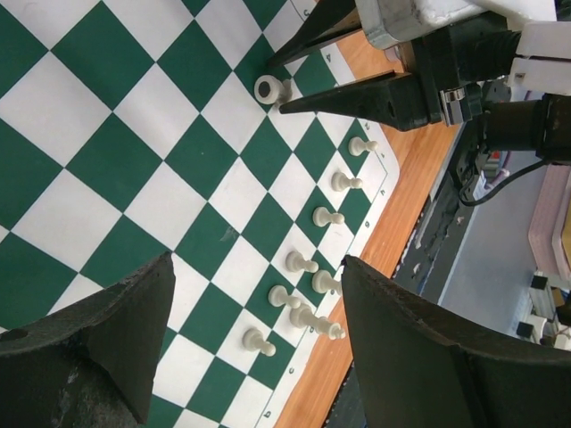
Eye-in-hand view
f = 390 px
**Question:** How far should you strafe to line up with the cream-white pawn at (324, 218)? Tell me briefly.
**Answer:** Around 50 mm right.

**Question:** What depth does the camera see the board at (85, 151) at? Answer in a sentence.
**Answer:** It's 188 mm away.

**Question:** Does the board at (85, 151) lie left or right of the jaws? Tell me briefly.
**Answer:** Left.

**Question:** fingertips to the white pawn at (255, 343), forward component along the tool axis only? Tell me briefly.
**Answer:** Approximately 20 mm.

